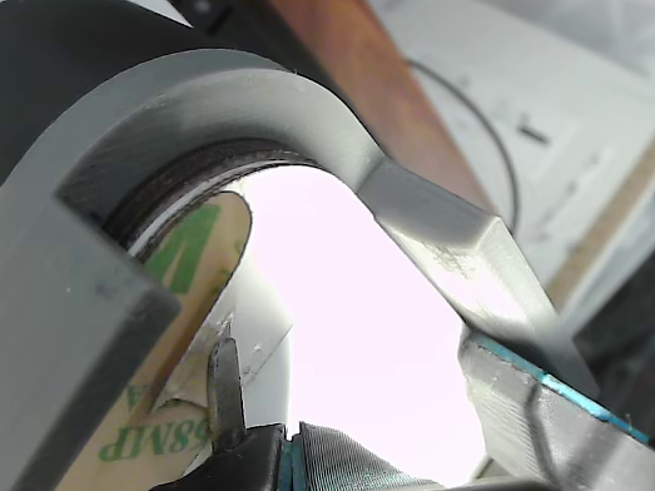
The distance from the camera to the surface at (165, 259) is 3.8 inches.
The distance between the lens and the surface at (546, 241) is 61.9 inches.
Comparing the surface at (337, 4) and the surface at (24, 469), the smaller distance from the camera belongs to the surface at (24, 469).
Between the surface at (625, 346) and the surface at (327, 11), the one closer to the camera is the surface at (327, 11).
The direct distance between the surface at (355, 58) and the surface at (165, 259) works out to 21.0 inches.
